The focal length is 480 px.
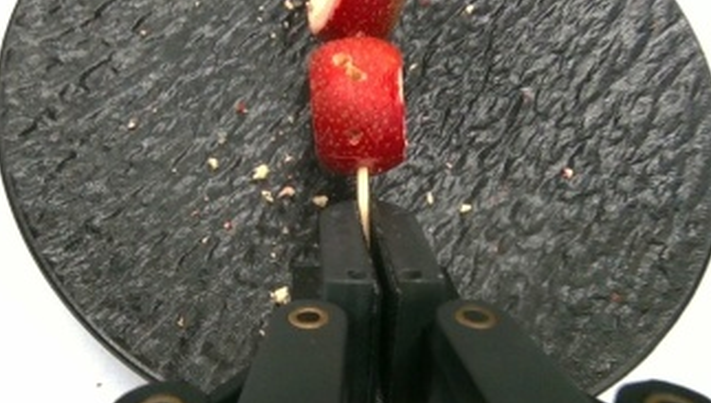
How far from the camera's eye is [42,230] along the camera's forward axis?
0.108 meters

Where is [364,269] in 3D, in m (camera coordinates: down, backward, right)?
(0.011, -0.080, 0.001)

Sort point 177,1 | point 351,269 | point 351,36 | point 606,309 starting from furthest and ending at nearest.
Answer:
point 177,1
point 606,309
point 351,36
point 351,269

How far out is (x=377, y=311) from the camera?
0.263 feet

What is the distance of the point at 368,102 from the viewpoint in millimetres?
95

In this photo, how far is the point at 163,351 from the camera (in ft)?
0.338

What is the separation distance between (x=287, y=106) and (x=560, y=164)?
85 millimetres

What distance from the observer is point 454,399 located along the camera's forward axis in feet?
0.226

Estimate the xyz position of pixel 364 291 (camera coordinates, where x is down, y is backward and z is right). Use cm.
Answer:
(1.5, -7.7, 0.1)

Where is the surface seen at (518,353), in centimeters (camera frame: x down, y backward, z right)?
(2.0, -6.4, 2.1)

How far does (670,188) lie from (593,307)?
0.148ft

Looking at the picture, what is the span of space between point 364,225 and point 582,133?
93 millimetres

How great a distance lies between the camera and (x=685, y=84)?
0.157 m

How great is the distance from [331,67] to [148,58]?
0.074 metres

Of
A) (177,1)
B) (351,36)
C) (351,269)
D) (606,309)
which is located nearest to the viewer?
(351,269)

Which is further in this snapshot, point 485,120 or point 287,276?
point 485,120

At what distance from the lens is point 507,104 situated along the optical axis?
0.158 meters

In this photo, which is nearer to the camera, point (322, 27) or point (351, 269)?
point (351, 269)

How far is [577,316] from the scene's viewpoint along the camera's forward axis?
12.6 cm

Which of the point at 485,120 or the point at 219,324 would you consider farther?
the point at 485,120

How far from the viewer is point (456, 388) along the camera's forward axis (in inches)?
2.56

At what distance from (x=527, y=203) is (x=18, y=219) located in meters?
0.135
